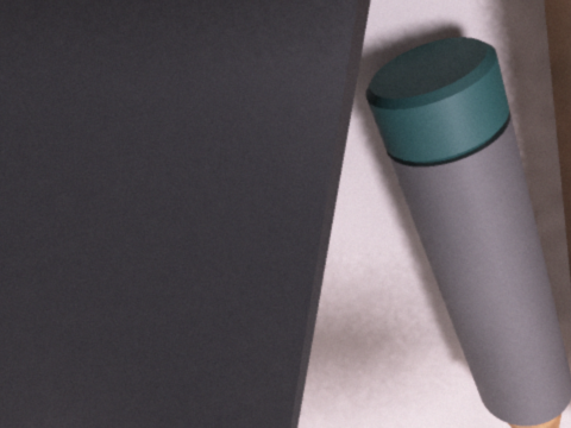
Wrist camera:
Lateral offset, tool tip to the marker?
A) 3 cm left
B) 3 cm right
B) 3 cm right

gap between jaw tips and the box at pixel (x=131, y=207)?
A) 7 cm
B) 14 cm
A) 7 cm

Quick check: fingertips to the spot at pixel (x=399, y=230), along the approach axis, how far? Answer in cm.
1 cm

